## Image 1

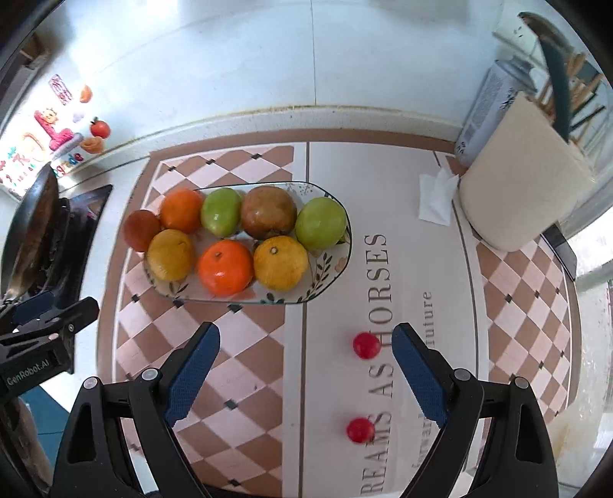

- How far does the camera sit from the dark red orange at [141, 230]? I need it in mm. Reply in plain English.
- The distance between the lens and the dark red orange at [141, 230] is 236 mm.
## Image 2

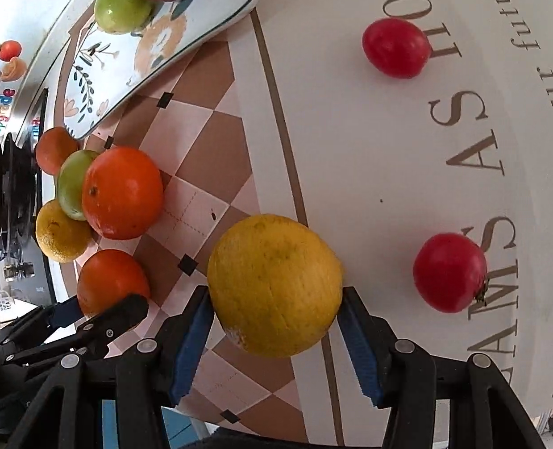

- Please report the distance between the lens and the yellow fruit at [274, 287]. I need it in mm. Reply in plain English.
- The depth at the yellow fruit at [274, 287] is 91 mm.
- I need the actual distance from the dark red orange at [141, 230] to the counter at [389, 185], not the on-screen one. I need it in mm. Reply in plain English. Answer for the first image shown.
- The direct distance between the dark red orange at [141, 230] and the counter at [389, 185] works out to 343 mm.
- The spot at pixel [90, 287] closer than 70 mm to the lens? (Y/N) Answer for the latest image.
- N.
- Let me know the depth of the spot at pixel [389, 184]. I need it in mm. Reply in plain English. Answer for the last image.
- Seen from the camera, the spot at pixel [389, 184] lies at a depth of 116 mm.
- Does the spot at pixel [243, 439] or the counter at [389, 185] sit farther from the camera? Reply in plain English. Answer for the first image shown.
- Of the two, the spot at pixel [243, 439] and the counter at [389, 185], the farther is the counter at [389, 185].
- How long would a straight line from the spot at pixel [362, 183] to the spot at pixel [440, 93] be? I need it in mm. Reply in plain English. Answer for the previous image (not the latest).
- Measured in 3D, the distance from the spot at pixel [362, 183] to the spot at pixel [440, 93] is 224 mm.
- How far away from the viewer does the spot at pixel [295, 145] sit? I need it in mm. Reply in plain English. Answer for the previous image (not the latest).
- The camera sees the spot at pixel [295, 145] at a depth of 359 mm.
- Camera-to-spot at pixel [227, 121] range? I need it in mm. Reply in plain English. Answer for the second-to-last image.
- The spot at pixel [227, 121] is at a depth of 343 mm.
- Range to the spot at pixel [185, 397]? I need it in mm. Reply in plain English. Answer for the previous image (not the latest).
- Measured from the camera, the spot at pixel [185, 397] is 71 mm away.
